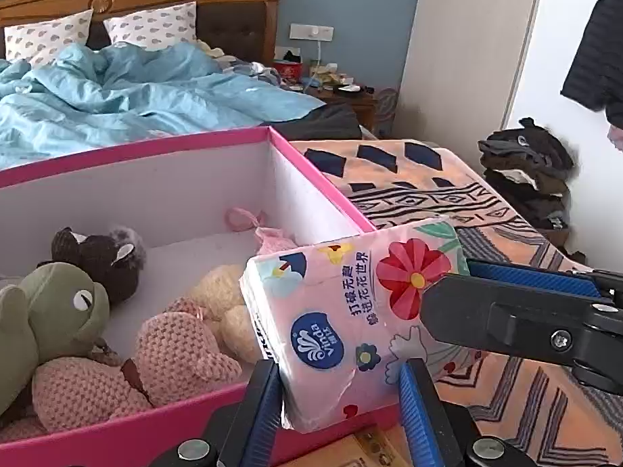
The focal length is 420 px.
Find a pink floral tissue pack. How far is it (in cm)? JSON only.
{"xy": [355, 317], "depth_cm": 12.0}
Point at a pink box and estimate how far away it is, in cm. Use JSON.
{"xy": [105, 168], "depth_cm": 28.2}
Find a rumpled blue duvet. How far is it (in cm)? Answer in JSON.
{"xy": [105, 100], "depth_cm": 94.9}
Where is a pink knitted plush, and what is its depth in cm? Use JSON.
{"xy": [179, 350], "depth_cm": 20.4}
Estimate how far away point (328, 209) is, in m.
0.28
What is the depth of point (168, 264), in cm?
33.7
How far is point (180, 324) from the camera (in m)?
0.21
